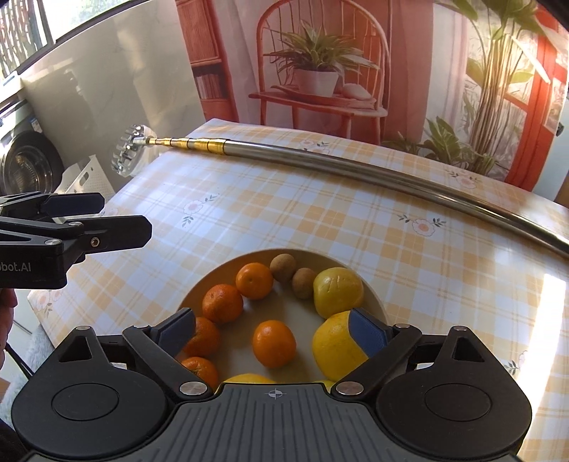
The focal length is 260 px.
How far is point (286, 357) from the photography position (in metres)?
0.203

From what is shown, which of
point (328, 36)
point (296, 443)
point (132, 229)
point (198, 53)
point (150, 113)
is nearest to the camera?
point (296, 443)

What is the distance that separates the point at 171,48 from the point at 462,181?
1238 millimetres

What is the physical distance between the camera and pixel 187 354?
0.213 meters

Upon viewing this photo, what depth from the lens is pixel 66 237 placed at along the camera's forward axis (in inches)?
3.91

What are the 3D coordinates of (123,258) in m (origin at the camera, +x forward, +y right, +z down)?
(0.333, -0.209, 0.014)

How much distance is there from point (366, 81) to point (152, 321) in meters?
0.741

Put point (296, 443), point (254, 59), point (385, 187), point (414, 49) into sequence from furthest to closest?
1. point (254, 59)
2. point (414, 49)
3. point (385, 187)
4. point (296, 443)

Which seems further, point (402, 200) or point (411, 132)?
point (411, 132)

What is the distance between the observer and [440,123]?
0.556 m

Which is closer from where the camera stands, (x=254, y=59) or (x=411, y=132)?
(x=411, y=132)

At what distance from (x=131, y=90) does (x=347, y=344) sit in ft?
4.550

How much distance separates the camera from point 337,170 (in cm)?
37.2

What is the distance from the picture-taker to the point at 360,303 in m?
0.217

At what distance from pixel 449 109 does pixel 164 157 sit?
2.330ft

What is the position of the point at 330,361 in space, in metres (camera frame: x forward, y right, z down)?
(0.179, 0.042, 0.082)

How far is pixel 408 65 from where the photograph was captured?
49.4 centimetres

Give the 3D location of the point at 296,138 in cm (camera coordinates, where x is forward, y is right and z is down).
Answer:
(48.4, 4.6, -21.4)

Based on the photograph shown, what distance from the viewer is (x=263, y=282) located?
0.797 feet

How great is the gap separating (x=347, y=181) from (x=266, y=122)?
63.4 cm

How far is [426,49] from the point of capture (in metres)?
0.428

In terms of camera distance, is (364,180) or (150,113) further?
(150,113)
